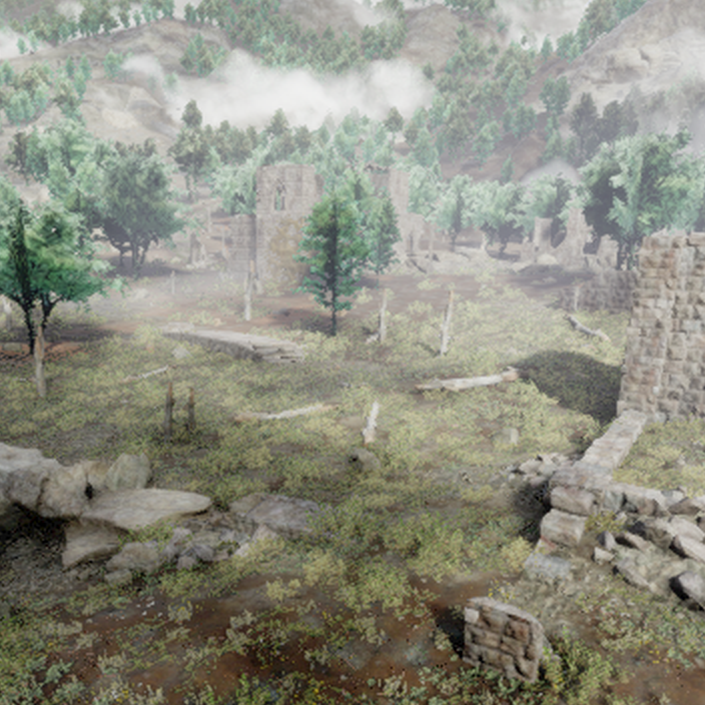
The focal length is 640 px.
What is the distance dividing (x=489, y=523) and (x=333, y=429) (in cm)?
1017

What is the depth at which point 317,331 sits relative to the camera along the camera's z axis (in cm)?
4507

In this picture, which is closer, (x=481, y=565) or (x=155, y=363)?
(x=481, y=565)

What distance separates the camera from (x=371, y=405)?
86.4 feet

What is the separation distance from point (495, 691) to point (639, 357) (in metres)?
16.1

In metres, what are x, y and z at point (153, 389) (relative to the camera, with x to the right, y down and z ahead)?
(-10.55, 2.16, 34.73)

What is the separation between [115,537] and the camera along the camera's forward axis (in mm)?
16573

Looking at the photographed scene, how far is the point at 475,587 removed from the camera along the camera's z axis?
40.5 ft

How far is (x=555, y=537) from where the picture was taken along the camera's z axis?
13378 mm

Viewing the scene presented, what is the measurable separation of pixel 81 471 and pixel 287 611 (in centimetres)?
944

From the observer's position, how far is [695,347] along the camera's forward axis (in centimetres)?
2207

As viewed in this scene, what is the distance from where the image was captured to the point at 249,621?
11.4 meters

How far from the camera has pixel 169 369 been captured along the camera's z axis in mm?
38946

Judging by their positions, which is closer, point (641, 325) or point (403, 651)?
point (403, 651)

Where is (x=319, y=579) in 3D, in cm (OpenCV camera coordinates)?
(-71, 483, 1303)

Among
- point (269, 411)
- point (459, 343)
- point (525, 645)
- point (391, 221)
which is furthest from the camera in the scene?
point (391, 221)

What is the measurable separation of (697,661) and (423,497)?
8.40 metres

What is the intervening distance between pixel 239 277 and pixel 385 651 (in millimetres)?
65942

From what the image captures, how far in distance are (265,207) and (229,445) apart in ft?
163

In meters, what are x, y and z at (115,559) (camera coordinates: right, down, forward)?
(-5.49, 4.82, 14.47)

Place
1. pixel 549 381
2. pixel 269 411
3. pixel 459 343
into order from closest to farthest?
1. pixel 269 411
2. pixel 549 381
3. pixel 459 343

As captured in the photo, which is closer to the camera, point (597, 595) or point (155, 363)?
point (597, 595)

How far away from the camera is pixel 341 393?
96.4 feet
